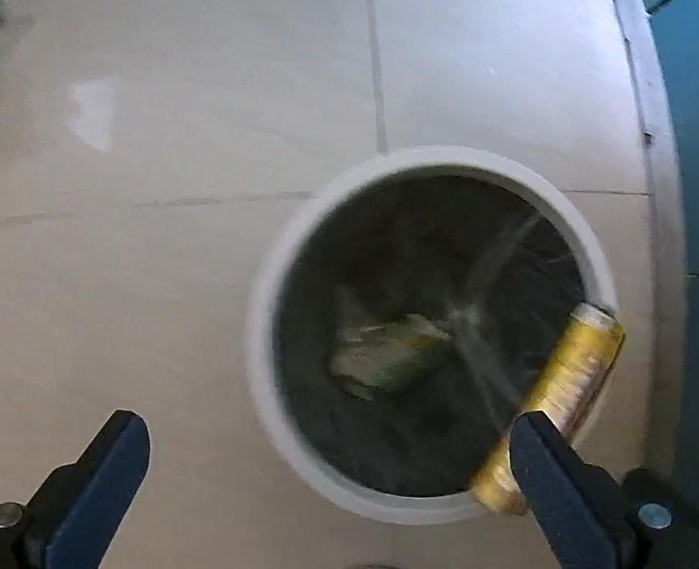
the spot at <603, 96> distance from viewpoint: 45 centimeters
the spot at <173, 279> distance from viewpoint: 43 centimeters
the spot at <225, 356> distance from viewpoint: 43 centimeters
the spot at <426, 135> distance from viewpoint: 44 centimeters
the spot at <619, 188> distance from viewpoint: 46 centimeters
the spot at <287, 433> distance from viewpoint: 26 centimeters
